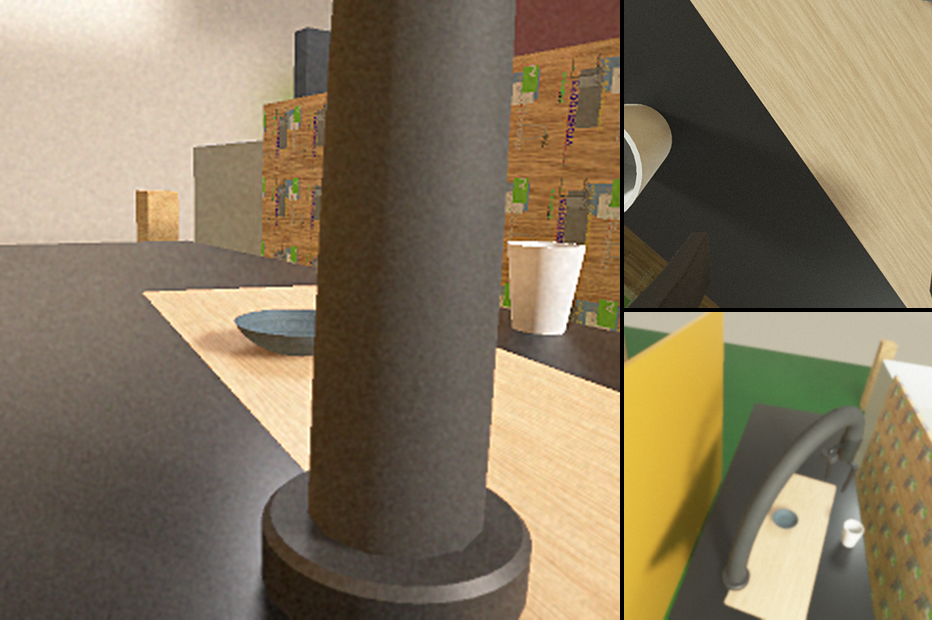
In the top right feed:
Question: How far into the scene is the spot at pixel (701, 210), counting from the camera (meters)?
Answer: Approx. 0.356 meters

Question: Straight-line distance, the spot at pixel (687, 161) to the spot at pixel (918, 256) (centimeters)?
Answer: Approx. 18.9 centimeters

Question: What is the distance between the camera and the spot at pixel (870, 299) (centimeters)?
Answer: Approx. 36.0 centimeters

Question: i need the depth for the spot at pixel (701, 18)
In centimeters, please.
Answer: Approx. 32.1 centimeters

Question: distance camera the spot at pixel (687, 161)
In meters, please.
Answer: Approx. 0.348 meters

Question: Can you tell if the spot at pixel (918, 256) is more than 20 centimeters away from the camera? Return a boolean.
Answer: True

